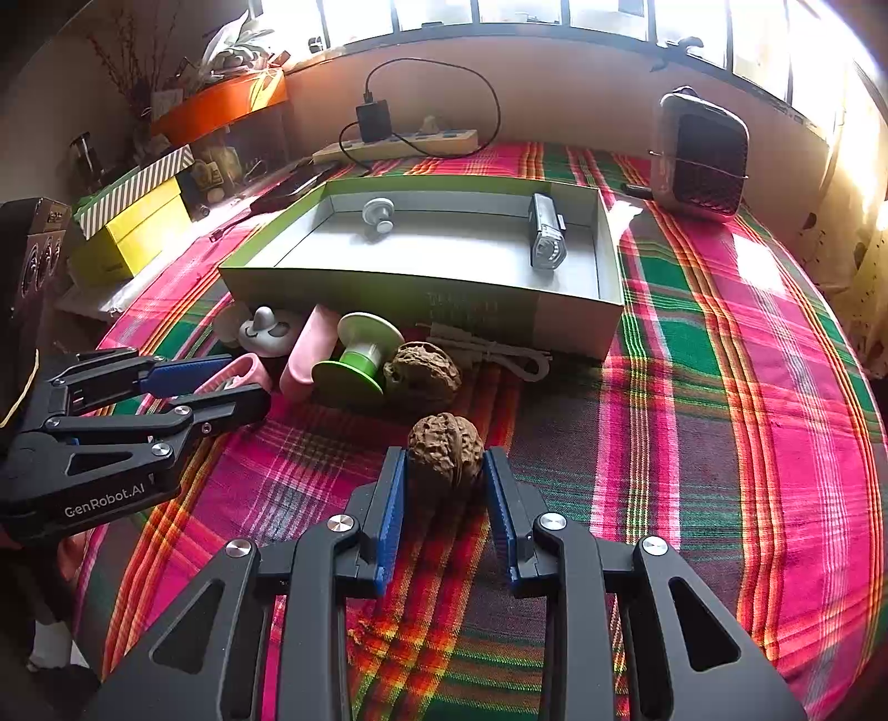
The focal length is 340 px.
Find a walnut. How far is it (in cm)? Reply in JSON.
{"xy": [423, 381], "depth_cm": 13.2}
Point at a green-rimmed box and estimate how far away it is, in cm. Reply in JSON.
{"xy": [454, 259], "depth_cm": 21.9}
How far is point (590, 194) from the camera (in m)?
0.216
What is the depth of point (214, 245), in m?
0.313
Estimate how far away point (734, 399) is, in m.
0.130
